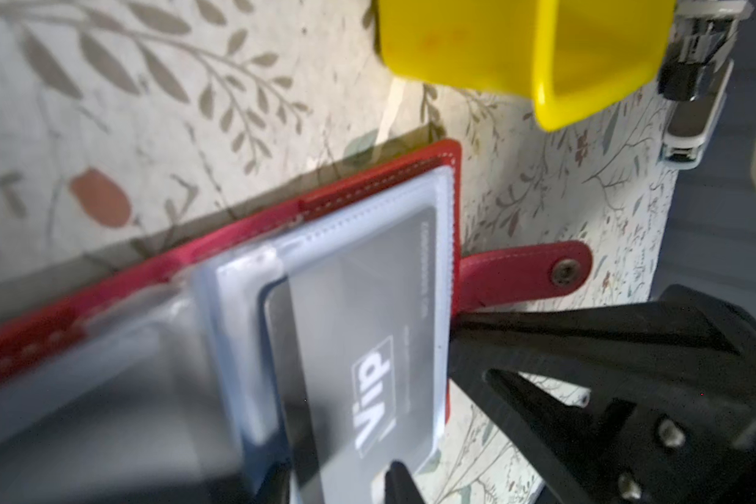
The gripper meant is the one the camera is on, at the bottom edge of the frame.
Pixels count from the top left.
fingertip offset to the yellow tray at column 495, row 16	1.0 inches right; 3.5 inches up; 0.6 inches forward
